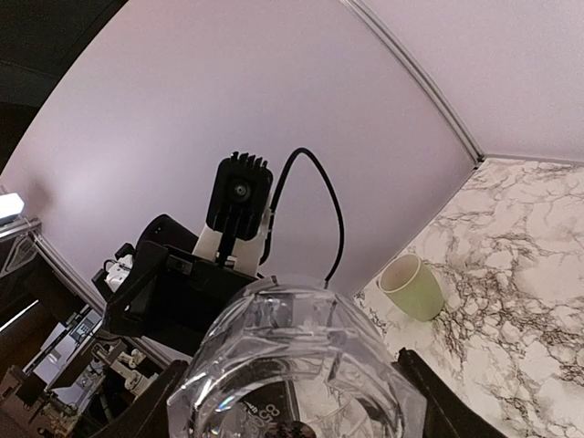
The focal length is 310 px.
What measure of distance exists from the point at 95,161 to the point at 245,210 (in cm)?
65.0

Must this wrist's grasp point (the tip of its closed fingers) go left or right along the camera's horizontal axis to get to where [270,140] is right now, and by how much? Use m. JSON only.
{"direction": "left", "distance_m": 0.032}

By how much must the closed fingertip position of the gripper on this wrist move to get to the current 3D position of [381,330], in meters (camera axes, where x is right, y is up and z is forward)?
(0.182, -0.161, 0.453)

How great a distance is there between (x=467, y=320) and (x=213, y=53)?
0.736 meters

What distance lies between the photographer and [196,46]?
643mm

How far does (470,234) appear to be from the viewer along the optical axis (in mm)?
542

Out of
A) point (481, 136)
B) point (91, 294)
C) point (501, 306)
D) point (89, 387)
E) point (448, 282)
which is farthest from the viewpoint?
point (89, 387)

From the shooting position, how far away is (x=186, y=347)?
0.204 metres

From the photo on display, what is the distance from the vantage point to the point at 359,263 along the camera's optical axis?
30.48 inches

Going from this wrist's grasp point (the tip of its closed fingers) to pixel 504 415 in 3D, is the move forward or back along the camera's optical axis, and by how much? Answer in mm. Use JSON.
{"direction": "forward", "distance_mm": 154}

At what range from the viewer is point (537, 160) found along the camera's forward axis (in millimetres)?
503

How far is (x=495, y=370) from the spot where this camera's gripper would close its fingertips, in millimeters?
368

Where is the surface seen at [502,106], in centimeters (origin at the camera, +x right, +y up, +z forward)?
(45.4, 23.1, 52.1)

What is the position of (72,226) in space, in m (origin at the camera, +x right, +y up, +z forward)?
(-0.551, -0.025, 0.693)

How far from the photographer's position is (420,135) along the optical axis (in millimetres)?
733

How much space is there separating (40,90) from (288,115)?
278.0 cm

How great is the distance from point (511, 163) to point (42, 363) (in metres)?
4.224

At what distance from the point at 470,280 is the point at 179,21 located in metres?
0.820

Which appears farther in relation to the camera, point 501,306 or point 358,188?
point 358,188

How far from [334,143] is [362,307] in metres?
0.377

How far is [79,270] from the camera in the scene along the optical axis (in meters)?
0.715

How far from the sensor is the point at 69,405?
2445 mm

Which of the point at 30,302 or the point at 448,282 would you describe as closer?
the point at 448,282

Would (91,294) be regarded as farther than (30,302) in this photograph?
No

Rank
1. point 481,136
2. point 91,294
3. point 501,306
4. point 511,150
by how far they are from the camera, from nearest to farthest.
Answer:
point 501,306, point 511,150, point 481,136, point 91,294

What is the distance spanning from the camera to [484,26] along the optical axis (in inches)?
15.63

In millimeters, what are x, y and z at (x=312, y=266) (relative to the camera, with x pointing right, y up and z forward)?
(69, -121, 760)
